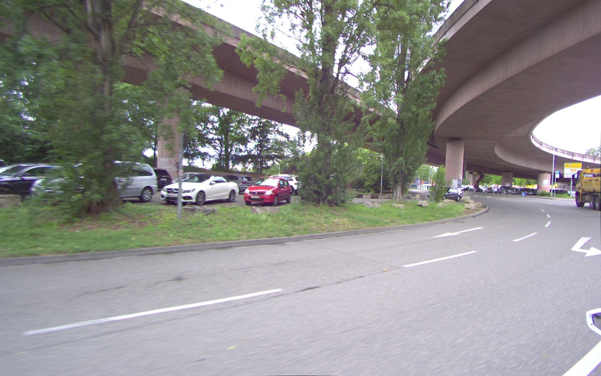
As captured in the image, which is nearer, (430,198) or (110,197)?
(110,197)

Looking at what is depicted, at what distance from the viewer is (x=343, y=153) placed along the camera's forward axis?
45.7ft

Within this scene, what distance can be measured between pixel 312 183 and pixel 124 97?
765cm

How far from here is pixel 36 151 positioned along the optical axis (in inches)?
1102

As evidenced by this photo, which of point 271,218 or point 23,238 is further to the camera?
point 271,218

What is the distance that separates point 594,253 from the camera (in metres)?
7.36

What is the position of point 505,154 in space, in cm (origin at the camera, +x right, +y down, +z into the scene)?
(3465, -593, 5273)

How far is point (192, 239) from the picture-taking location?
7676 millimetres

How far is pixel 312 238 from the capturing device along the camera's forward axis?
8.96 m

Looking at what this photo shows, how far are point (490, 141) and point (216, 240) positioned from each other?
138 feet

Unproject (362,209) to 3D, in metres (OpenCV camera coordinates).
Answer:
(2.78, 0.87, 14.53)

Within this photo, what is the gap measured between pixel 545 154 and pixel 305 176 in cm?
6232

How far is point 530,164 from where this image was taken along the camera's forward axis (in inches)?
2301

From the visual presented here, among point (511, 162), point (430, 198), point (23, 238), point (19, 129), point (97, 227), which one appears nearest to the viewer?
point (23, 238)

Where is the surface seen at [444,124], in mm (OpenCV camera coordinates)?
(15838, -7016, 34489)

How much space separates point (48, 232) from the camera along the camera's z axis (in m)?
6.99

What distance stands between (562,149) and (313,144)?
6317 centimetres

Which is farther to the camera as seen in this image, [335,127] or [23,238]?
[335,127]

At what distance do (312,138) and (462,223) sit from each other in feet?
25.1

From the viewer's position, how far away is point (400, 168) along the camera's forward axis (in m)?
21.2

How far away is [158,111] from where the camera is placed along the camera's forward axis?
8390 millimetres

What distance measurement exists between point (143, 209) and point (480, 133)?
3781 cm

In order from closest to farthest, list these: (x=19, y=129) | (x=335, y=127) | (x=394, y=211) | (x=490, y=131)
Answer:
1. (x=335, y=127)
2. (x=394, y=211)
3. (x=19, y=129)
4. (x=490, y=131)
